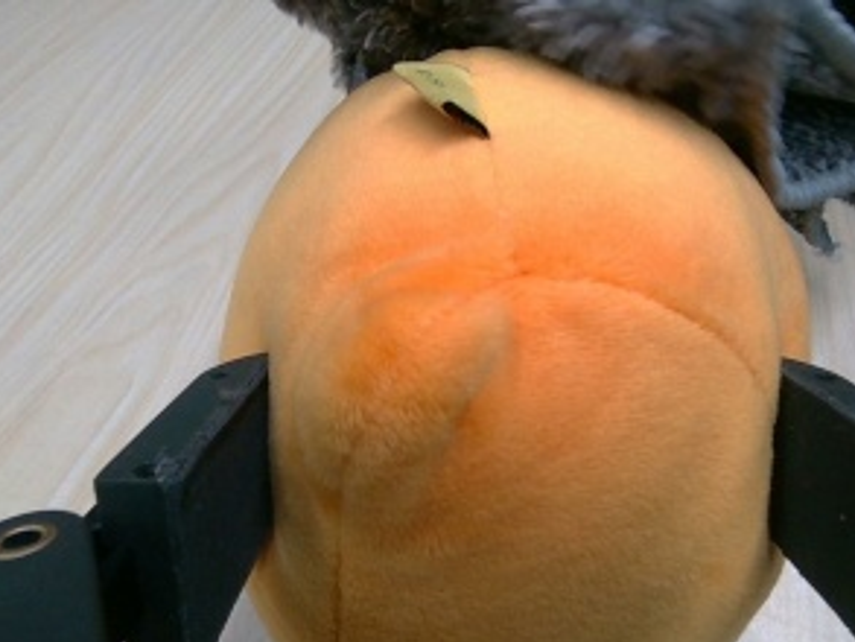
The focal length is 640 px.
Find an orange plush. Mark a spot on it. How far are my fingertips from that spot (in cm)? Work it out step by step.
Where the fingertips would meet: pixel (509, 392), depth ≈ 11.4 cm
Orange plush: pixel (520, 302), depth ≈ 6.7 cm
Ahead = object depth − fingertip depth = 6.7 − 11.4 = -4.7 cm
Right of the fingertips ≈ -0.3 cm
Down from the fingertips ≈ -1.3 cm
Distance = √(ahead² + right² + down²) = √((-4.7)² + (-0.3)² + (-1.3)²) = 4.9 cm
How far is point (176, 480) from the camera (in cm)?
6.3
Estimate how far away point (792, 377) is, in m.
0.084
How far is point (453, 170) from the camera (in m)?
0.073
